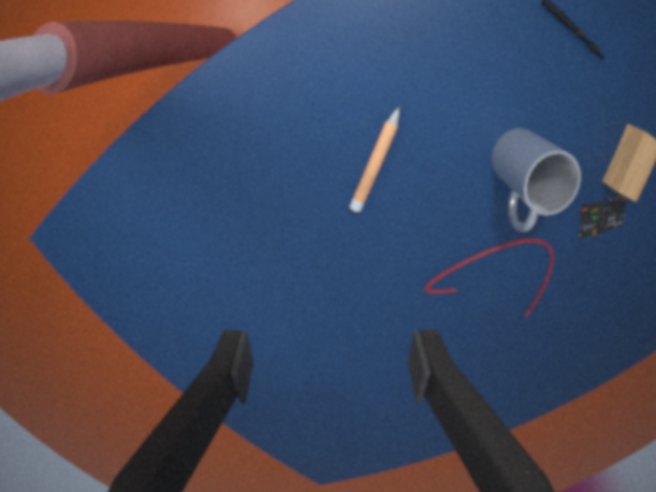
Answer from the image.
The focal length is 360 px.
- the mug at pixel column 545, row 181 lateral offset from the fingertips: 0.241 m right.
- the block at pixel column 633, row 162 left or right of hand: Right.
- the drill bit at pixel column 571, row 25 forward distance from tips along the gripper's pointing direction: 0.261 m.
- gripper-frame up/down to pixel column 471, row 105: 0.057 m up.
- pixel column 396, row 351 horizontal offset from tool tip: 0.102 m right.
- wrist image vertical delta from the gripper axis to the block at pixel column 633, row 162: 0.022 m up.
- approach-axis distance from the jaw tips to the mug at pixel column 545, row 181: 0.244 m.
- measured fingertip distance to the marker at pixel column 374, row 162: 0.271 m.
